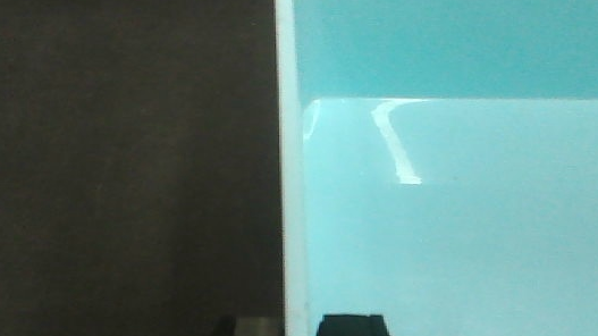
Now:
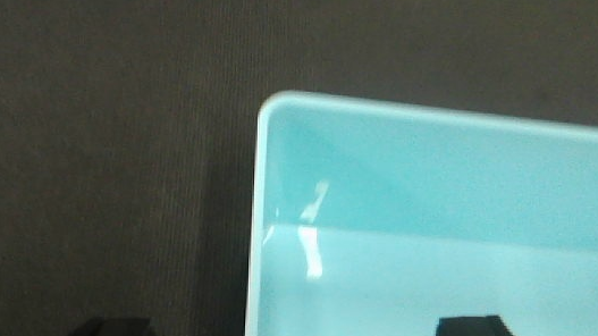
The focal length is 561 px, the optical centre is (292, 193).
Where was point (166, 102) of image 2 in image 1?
[273, 154]
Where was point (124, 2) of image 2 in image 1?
[249, 89]
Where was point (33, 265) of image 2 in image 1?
[192, 245]
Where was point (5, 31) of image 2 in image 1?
[177, 106]
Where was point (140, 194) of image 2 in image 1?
[255, 209]
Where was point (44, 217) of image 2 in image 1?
[199, 218]
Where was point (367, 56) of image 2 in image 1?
hidden
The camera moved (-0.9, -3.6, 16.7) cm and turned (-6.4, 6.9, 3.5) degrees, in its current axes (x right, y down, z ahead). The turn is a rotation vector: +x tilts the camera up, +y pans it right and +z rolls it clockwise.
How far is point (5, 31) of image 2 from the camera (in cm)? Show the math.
In image 1: (177, 106)
Lens distortion: small
Without the rotation = (177, 106) rotated by (6.4, -6.9, -3.5) degrees = (93, 46)
Shift in x = 93 - 5 = 88 px
Pixels from centre = 93 - 292 = -199 px
Depth = (focal length * move right - pixels from centre * move ahead) / shift = (561 * (-0.9) - (-199) * 16.7) / 88 = (-504.9 - (-3323.3)) / 88 = 2818.4 / 88 = 32.0 cm
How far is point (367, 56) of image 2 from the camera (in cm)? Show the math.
In image 1: hidden, so can't triangulate
Estimated depth: about 36.9 cm
